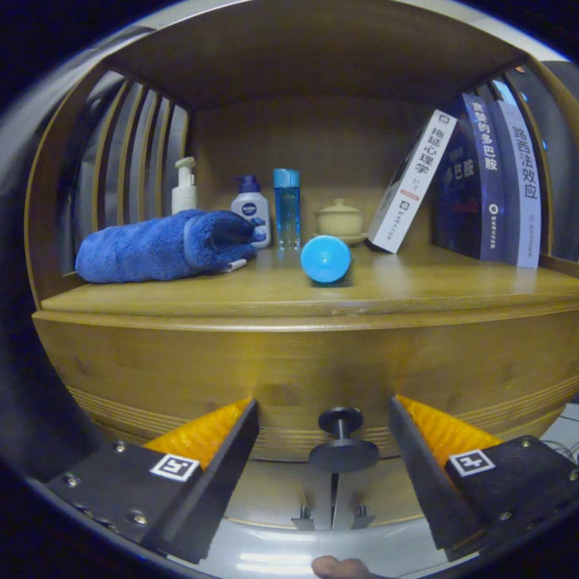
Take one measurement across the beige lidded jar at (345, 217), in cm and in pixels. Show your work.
Actual size ≈ 6.6 cm
Endpoints: (316, 217), (362, 217)
Apparent size = 362 - 316 = 46 px
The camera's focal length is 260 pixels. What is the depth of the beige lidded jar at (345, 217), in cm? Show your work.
Depth = focal length * actual size / apparent size = 260 * 6.6 / 46 = 37.3 cm
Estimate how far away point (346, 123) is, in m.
0.39
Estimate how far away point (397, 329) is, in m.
0.13
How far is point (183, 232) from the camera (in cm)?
17.7
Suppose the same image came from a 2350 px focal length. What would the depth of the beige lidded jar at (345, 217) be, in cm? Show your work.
Depth = focal length * actual size / apparent size = 2350 * 6.6 / 46 = 337.2 cm
